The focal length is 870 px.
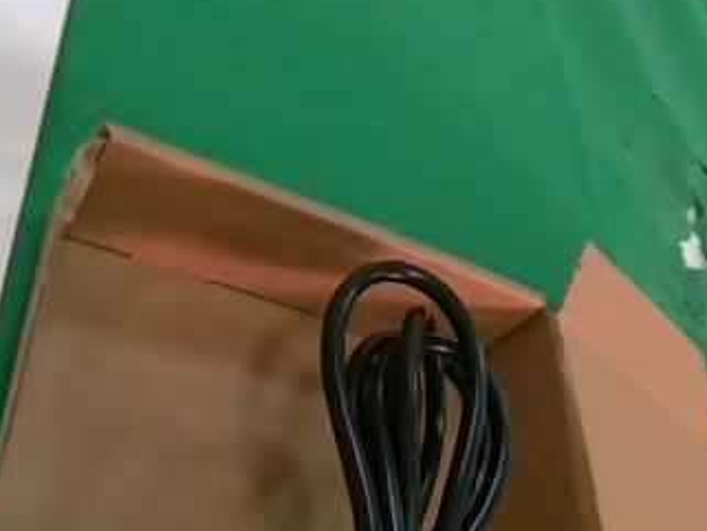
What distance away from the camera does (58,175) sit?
11.33 inches

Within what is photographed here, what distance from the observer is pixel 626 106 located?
0.577 meters

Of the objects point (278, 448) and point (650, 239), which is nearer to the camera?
point (278, 448)

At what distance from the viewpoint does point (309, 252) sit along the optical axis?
29.3 cm

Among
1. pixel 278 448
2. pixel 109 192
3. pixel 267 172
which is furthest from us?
pixel 267 172

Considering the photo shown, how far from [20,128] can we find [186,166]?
71 mm

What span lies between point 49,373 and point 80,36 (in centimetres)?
14.1

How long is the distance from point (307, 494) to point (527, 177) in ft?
0.793

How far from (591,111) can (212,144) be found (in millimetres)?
295

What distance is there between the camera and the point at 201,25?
1.212ft

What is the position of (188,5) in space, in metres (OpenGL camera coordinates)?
(-0.071, 0.112, -0.370)

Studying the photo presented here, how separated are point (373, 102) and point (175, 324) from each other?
0.176 meters

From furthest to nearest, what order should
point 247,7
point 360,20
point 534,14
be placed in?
1. point 534,14
2. point 360,20
3. point 247,7

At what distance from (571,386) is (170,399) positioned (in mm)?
142

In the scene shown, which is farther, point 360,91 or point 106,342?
point 360,91

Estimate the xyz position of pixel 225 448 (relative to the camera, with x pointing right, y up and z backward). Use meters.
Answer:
(-0.041, -0.058, -0.274)

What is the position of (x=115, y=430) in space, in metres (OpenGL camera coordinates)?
(-0.071, -0.049, -0.255)

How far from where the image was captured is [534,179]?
18.30 inches

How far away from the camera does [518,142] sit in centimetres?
47.4

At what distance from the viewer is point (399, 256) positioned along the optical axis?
295 millimetres

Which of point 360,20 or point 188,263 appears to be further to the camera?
point 360,20

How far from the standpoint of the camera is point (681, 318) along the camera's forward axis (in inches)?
18.98

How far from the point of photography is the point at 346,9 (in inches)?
17.35
